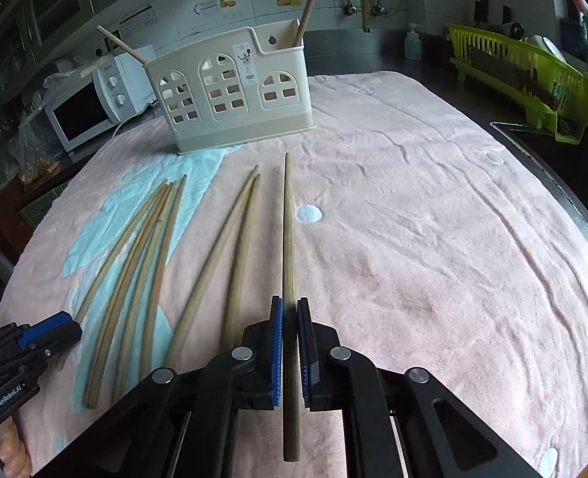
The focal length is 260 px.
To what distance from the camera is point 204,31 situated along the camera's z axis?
750mm

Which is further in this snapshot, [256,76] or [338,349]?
[256,76]

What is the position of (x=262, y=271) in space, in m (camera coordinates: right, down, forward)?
(-0.021, 0.022, 0.168)

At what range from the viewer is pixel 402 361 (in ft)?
0.375

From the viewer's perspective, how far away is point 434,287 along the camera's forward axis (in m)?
0.138

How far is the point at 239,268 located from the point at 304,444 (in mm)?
117

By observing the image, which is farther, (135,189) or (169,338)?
(135,189)

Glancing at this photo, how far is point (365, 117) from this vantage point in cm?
30.4

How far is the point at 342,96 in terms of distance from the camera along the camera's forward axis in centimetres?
37.5

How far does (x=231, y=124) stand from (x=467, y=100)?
49.1cm

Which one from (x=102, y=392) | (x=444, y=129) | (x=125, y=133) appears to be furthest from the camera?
(x=125, y=133)

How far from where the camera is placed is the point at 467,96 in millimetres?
410

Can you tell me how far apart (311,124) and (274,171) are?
3.96 inches

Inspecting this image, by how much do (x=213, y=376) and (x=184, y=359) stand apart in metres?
0.088

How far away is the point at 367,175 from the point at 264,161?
10.9 centimetres

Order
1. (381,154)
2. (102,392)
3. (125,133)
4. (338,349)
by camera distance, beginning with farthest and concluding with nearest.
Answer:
(125,133) → (381,154) → (102,392) → (338,349)

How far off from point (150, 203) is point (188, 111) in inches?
4.90

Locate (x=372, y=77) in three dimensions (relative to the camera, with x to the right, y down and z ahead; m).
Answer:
(0.172, -0.347, 0.452)

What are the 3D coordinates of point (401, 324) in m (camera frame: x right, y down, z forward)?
(0.060, 0.048, 0.129)

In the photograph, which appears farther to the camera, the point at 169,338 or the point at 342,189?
the point at 342,189

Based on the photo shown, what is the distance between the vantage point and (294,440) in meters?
0.086

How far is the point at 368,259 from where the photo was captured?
16.0cm

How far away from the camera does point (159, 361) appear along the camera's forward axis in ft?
0.434
